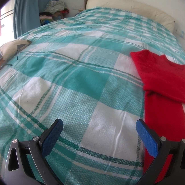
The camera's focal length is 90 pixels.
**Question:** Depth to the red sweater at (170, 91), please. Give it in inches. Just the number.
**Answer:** 5.4

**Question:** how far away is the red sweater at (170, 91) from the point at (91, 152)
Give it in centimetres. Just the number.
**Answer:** 19.4

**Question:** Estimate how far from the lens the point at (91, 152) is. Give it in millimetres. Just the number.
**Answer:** 88

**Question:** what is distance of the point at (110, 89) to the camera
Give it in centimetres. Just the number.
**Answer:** 14.4

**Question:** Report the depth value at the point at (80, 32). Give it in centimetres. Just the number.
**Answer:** 33.8

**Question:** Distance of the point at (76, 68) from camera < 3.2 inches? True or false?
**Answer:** False

